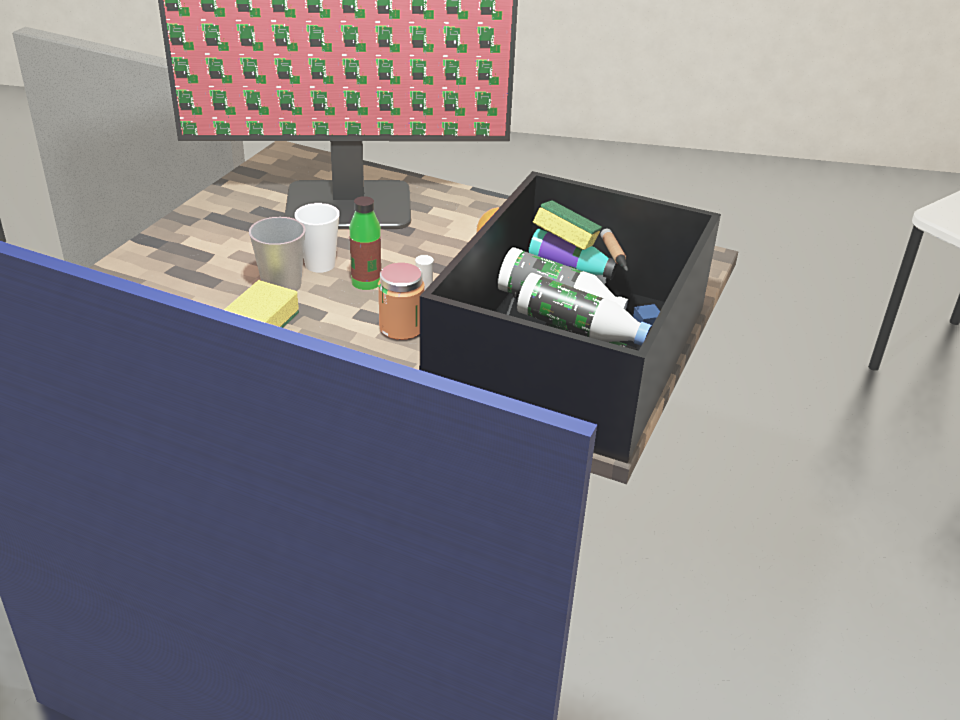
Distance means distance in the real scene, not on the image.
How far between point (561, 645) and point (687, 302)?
20.94 inches

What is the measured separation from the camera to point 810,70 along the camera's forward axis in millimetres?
3652

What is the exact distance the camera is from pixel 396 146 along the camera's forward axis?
379.5cm

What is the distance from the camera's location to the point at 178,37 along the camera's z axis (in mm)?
1682

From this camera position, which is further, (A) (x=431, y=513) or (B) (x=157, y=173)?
(B) (x=157, y=173)

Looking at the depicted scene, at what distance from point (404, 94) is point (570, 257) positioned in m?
0.441

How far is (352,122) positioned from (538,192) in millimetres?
364

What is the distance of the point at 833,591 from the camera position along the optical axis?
85.94 inches

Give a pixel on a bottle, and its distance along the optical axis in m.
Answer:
(365,245), 1.624 m

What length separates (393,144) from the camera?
3808 mm

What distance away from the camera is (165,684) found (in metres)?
1.657

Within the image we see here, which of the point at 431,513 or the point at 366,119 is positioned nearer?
the point at 431,513

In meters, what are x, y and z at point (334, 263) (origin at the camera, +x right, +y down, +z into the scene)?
(-0.237, -0.157, 1.719)

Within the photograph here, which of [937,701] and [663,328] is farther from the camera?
[937,701]

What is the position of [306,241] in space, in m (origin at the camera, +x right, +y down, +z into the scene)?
(-0.275, -0.188, 1.671)

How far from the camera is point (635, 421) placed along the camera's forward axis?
1.331m

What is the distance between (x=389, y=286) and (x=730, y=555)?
1.123m

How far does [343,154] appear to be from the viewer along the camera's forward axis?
6.022 ft
